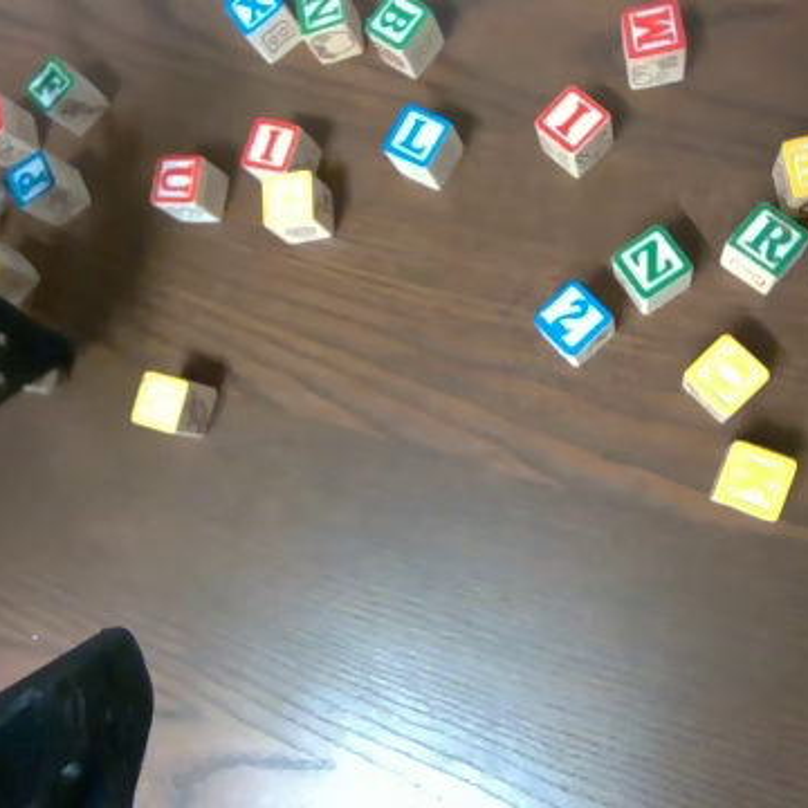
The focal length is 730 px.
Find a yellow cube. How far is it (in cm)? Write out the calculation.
Location: (755, 479)
Opposite edges: (723, 469), (786, 492)
Apparent size = sqrt((786 - 723)^2 + (492 - 469)^2) = 67 px
Real size ≈ 3.0 cm
Depth = focal length * real size / apparent size = 730 * 3.0 / 67 = 32.7 cm
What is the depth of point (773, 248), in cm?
35.2
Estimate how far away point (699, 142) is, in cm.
39.8
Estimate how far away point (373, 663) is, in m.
0.395
